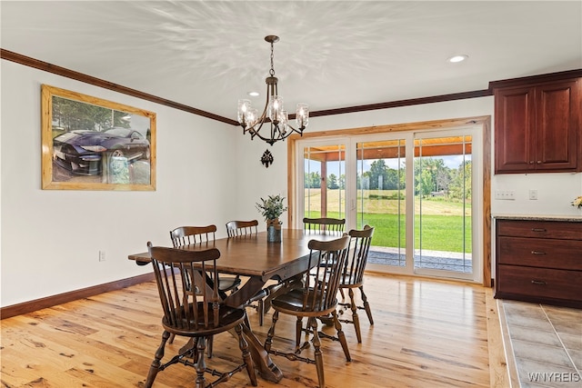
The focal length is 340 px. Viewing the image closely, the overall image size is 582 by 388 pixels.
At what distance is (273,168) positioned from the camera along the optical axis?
5520mm

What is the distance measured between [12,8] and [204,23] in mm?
1286

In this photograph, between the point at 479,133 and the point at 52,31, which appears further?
the point at 479,133

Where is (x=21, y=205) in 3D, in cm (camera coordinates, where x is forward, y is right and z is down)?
(314, -253, 11)

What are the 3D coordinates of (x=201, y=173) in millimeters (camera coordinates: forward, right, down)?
(5199, -1389, -324)

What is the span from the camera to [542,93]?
3.59 meters

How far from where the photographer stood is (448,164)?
173 inches

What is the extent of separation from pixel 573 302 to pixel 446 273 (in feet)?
4.38

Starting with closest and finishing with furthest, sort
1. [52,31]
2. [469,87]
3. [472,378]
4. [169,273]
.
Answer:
[472,378], [52,31], [469,87], [169,273]

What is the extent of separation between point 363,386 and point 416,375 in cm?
38

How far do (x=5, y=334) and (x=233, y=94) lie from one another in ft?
10.8

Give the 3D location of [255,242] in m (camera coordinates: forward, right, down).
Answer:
(2.88, -0.30, 0.41)

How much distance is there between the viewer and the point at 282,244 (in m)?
2.73

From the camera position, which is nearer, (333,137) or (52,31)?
(52,31)

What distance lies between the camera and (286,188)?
17.6ft

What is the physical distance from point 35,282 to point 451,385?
145 inches

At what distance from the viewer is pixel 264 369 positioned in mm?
2092

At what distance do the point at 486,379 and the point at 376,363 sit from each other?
664 millimetres

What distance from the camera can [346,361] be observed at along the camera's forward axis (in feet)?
7.55

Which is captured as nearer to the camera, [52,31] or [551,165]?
[52,31]

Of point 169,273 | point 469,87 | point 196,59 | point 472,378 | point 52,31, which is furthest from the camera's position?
point 169,273

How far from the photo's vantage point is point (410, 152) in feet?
15.1

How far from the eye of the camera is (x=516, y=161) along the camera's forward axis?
3729mm
